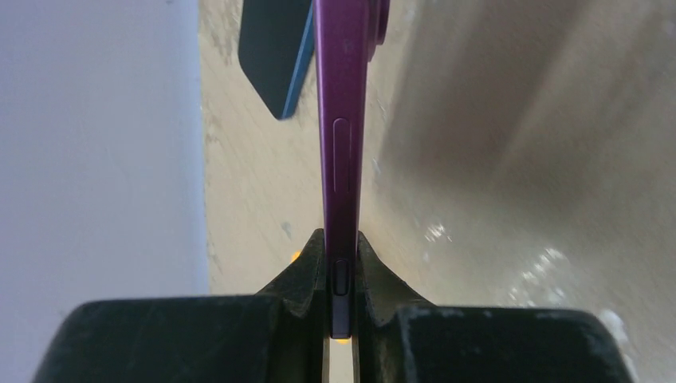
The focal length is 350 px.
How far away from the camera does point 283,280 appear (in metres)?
0.09

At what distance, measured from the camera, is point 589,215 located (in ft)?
0.37

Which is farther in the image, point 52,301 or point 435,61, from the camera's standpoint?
point 52,301

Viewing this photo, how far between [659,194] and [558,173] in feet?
0.09

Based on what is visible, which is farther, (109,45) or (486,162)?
(109,45)

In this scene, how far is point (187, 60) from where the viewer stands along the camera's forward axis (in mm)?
345

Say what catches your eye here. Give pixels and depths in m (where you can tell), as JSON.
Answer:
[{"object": "all-black slab", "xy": [274, 48], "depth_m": 0.217}, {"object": "thin purple slab", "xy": [343, 120]}]

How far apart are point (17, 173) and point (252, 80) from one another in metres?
0.27

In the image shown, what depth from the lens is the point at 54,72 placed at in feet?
0.95

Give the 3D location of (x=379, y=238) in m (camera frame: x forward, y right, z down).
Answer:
(0.203, 0.020, 0.025)

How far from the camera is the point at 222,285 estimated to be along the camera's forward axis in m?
0.54

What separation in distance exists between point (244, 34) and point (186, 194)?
0.981 feet

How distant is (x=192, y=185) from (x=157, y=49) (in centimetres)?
18.9

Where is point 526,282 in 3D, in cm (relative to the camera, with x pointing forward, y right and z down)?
(13.9, 7.3, 3.4)

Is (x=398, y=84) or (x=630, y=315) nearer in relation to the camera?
(x=630, y=315)

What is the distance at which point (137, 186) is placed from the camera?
420 mm

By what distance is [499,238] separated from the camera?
0.14 m

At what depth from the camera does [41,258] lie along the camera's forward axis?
0.41 metres
